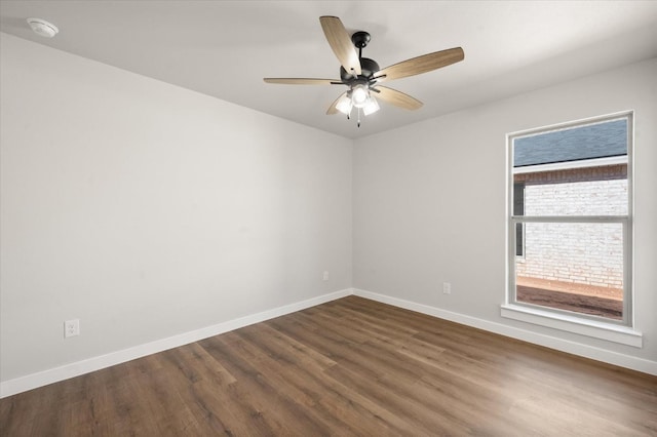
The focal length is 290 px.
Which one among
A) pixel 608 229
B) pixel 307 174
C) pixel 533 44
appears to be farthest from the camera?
pixel 307 174

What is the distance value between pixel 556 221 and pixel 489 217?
1.92 feet

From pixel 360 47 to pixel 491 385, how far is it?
103 inches

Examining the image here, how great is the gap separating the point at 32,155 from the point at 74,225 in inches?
22.0

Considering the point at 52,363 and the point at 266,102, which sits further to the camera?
the point at 266,102

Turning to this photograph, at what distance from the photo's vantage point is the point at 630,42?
2.04 metres

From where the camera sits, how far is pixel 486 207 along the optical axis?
3176mm

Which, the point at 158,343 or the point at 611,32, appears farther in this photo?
the point at 158,343

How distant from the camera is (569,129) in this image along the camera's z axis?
275 cm

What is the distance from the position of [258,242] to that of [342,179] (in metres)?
1.73

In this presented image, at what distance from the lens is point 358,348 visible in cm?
271

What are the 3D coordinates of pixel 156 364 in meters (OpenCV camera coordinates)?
(-1.45, 1.23, 2.41)

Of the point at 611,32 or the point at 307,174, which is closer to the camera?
the point at 611,32

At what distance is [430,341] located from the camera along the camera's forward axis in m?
2.86

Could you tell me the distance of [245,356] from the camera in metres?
2.56

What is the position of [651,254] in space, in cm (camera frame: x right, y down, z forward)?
(256, 29, 227)

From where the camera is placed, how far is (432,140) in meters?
3.62

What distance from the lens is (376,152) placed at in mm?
4262

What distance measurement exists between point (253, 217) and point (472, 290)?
2.67m

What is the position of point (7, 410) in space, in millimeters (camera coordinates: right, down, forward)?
(-2044, 1226, 1825)

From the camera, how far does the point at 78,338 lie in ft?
7.40

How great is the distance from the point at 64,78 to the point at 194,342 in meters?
2.50

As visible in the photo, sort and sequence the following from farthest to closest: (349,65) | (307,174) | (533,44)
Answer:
(307,174)
(533,44)
(349,65)
